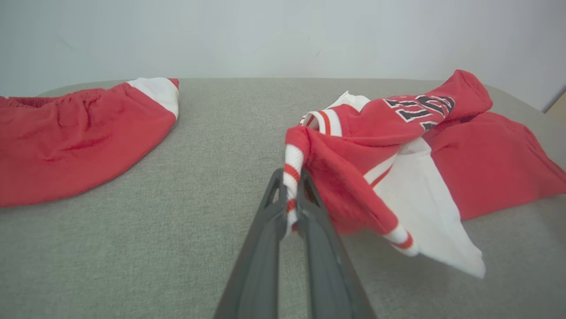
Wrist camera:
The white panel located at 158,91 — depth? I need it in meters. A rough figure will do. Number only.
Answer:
0.26
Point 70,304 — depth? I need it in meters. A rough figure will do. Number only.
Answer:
0.13
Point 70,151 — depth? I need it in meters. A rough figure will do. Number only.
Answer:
0.20
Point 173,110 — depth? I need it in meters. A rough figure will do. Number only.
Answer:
0.25
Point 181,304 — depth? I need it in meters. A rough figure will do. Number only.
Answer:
0.14
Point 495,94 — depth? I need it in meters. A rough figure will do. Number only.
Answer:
0.51
